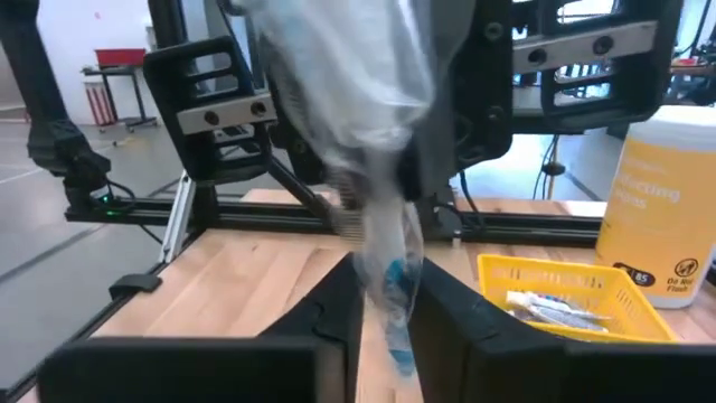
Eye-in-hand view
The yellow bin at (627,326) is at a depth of 35.0 cm.
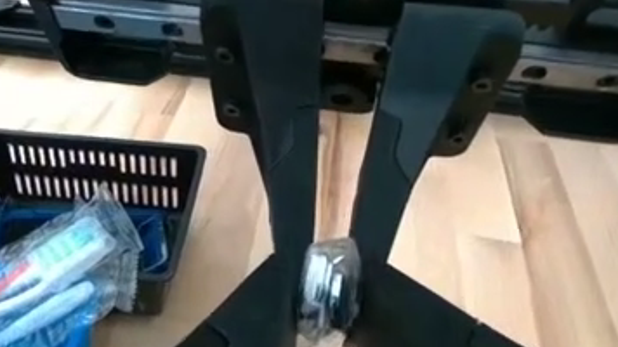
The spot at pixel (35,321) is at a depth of 24.7 cm.
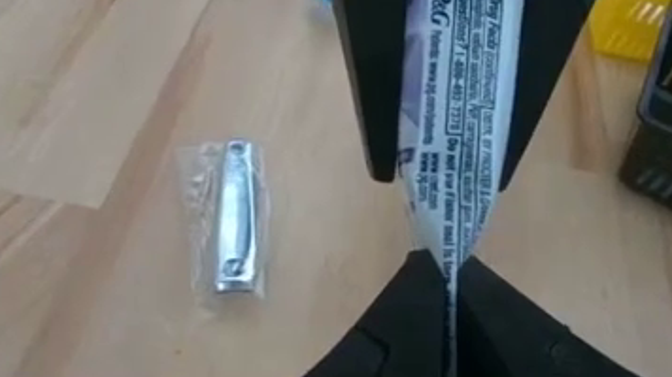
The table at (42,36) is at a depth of 31.5 cm.
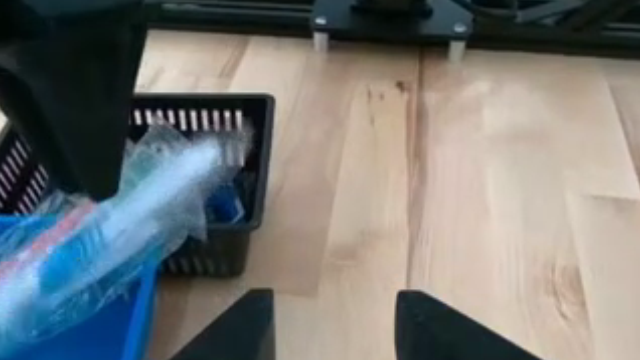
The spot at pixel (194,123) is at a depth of 38.7 cm.
